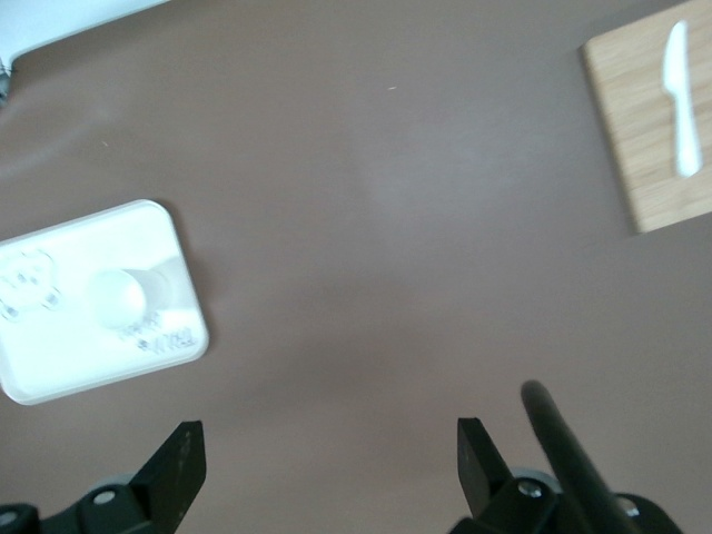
The width of the cup located at (117, 296) is 6.6 cm.
Looking at the cup located at (117, 296) and the tray located at (67, 356), the camera sits closer to the cup.
